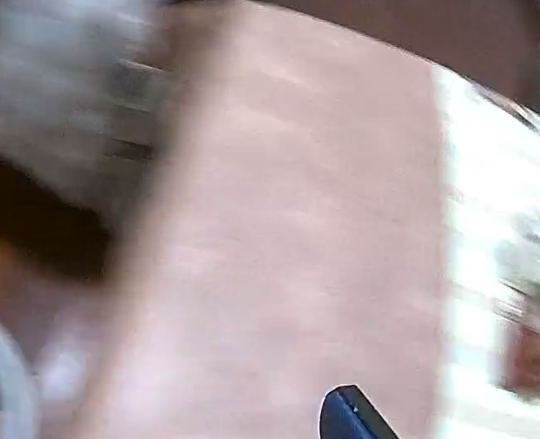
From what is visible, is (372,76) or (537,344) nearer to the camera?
(537,344)

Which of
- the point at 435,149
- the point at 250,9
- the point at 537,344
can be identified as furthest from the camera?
the point at 250,9

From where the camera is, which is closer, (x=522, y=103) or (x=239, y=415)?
(x=239, y=415)

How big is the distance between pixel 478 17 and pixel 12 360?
1.807 m

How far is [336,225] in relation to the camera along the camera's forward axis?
1.073 feet

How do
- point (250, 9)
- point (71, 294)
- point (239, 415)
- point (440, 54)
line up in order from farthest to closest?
1. point (440, 54)
2. point (71, 294)
3. point (250, 9)
4. point (239, 415)

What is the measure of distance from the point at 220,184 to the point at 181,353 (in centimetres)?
11.2

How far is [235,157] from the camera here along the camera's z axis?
334 mm

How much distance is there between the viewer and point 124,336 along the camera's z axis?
25.5 cm

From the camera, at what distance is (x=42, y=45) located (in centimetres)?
44.2

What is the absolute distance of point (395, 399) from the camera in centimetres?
27.5

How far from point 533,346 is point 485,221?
10.8 centimetres

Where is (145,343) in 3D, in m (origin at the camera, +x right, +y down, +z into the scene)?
(-0.063, 0.064, 0.252)

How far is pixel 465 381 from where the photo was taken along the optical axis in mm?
296

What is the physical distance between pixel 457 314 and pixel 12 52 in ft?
1.535

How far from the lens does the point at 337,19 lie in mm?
1316

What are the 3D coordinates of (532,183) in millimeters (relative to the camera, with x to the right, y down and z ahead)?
(244, -34, 422)

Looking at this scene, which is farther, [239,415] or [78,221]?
[78,221]

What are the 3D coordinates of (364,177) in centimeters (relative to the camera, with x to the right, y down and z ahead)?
(6.8, -2.9, 35.8)

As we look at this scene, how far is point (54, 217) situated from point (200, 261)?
0.550m

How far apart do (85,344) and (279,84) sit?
46.7 cm

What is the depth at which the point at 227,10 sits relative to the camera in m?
0.451

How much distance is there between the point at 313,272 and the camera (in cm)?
30.3
